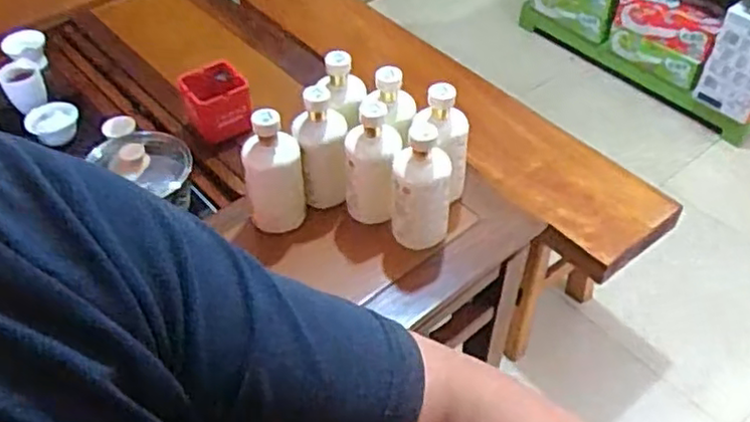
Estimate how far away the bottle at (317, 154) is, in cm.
101.1
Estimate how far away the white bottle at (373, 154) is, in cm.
97.3
